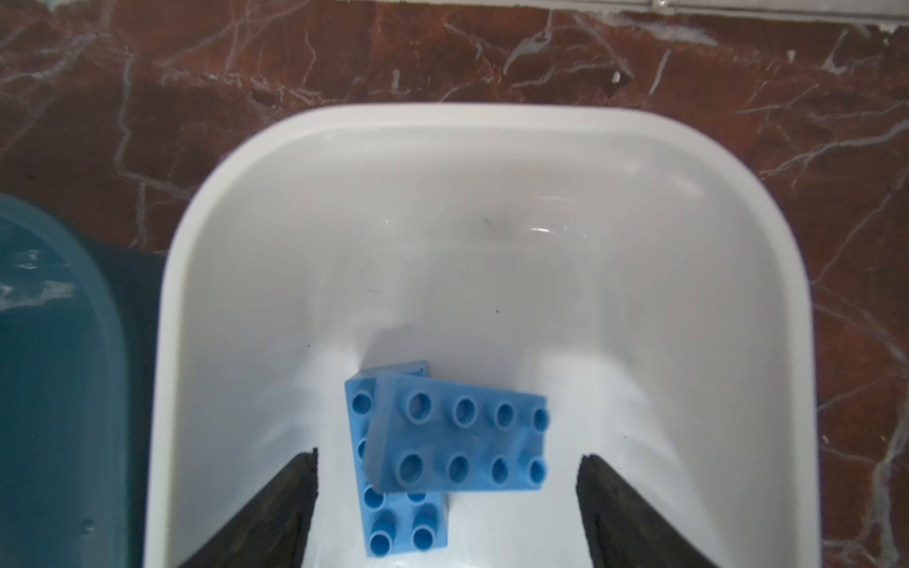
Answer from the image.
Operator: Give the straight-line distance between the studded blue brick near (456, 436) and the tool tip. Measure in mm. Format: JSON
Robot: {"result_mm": 11}
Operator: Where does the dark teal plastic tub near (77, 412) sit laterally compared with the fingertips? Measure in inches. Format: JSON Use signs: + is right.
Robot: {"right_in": -6.4}
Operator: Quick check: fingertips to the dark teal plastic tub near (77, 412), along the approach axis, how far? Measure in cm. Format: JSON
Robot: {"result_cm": 4.6}
